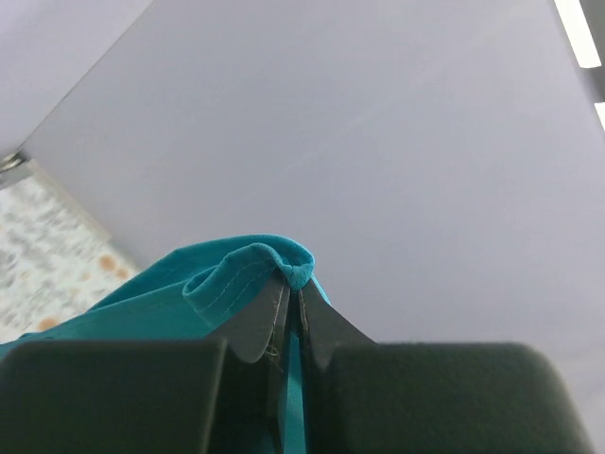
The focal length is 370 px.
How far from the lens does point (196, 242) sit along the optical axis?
0.866 meters

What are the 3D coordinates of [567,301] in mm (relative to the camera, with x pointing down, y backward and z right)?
(165, -852, 634)

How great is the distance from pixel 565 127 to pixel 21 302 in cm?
102.5

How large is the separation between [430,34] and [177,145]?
518 mm

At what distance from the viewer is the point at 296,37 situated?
650 mm

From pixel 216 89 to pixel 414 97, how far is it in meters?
0.372

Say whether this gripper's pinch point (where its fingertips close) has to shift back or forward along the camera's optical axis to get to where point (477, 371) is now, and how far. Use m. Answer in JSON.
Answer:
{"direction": "back", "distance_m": 0.118}

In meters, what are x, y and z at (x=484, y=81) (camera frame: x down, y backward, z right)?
(-0.266, -0.658, 0.340)

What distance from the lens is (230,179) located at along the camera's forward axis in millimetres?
787

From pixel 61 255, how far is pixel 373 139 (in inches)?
26.17

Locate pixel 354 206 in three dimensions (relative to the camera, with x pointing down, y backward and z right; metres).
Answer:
(-0.051, -0.793, 0.128)

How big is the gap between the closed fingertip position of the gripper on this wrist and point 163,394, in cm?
12.0

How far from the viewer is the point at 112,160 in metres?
0.785

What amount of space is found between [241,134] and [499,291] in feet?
2.242

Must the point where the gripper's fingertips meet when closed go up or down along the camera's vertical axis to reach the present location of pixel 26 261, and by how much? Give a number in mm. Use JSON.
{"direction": "down", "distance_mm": 39}

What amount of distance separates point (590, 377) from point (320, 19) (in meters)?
1.064

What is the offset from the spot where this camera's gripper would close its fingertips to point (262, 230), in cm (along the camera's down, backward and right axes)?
(-1.8, -68.9, -7.2)

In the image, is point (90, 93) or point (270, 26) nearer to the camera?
point (270, 26)

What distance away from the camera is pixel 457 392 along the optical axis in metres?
0.030

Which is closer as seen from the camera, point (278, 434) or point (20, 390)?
point (20, 390)

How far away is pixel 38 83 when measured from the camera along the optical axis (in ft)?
1.943

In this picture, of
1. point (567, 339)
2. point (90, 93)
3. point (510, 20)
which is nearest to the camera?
point (510, 20)

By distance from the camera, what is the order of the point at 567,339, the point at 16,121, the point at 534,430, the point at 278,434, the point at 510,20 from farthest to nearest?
the point at 567,339
the point at 16,121
the point at 510,20
the point at 278,434
the point at 534,430

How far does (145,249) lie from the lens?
2.904ft

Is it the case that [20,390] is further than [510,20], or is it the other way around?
[510,20]

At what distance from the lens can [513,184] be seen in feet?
2.421

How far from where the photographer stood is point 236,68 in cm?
68.2
